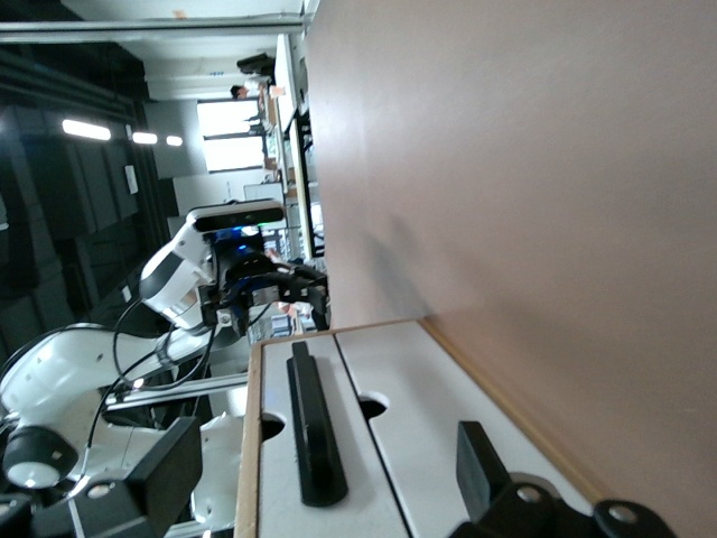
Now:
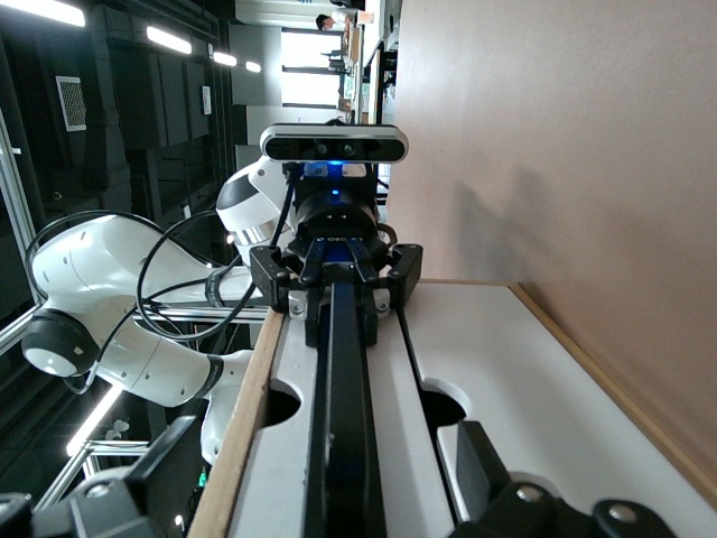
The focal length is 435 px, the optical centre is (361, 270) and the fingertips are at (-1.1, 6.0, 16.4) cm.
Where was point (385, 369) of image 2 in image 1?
[335, 393]
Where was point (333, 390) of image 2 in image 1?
[303, 405]
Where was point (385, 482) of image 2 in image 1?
[342, 453]
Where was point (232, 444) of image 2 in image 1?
[247, 452]
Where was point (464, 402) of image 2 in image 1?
[385, 402]
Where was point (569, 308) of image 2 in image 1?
[453, 329]
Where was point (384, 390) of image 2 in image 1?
[336, 405]
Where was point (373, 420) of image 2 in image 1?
[331, 423]
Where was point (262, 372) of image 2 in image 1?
[256, 409]
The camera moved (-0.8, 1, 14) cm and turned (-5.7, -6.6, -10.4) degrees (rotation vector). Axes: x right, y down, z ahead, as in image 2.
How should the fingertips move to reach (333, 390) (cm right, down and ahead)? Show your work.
Same point in image 1: (303, 405)
Lens distortion: small
Corrected for the turn = (303, 405) rotated by (5.7, 6.6, 10.4) degrees = (335, 350)
Disparity in y = 350 - 390 = -40 px
Pixels from centre = 350 - 270 = 80 px
Depth = (focal length × move down - pixels from centre × move ahead) / disparity = (435 × 1 - 80 × 14) / (-40) = (435 - 1120) / (-40) = -685 / (-40) = 17.1 cm
Right of the camera = (x - centre x) × depth / focal length = (333 - 361) × 17.1 / 435 = -1.1 cm
Down from the camera = (y - centre y) × depth / focal length = (390 - 270) × 17.1 / 435 = 4.7 cm
From the fingertips = (right, down, depth) - fingertips = (-1.1, 4.7, 17.1) - (-1.1, 6.0, 16.4) = (0.0, -1.3, 0.7) cm
Between the fingers? maybe
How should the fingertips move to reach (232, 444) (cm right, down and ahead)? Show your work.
Same point in image 1: (247, 452)
Lens distortion: small
Corrected for the turn = (247, 452) rotated by (5.7, 6.6, 10.4) degrees = (277, 382)
Disparity in y = 382 - 444 = -62 px
Pixels from centre = 382 - 270 = 112 px
Depth = (focal length × move down - pixels from centre × move ahead) / disparity = (435 × 1 - 112 × 14) / (-62) = (435 - 1568) / (-62) = -1133 / (-62) = 18.3 cm
Right of the camera = (x - centre x) × depth / focal length = (232 - 361) × 18.3 / 435 = -5.4 cm
Down from the camera = (y - centre y) × depth / focal length = (444 - 270) × 18.3 / 435 = 7.3 cm
From the fingertips = (right, down, depth) - fingertips = (-5.4, 7.3, 18.3) - (-1.1, 6.0, 16.4) = (-4.3, 1.3, 1.9) cm
Between the fingers? no
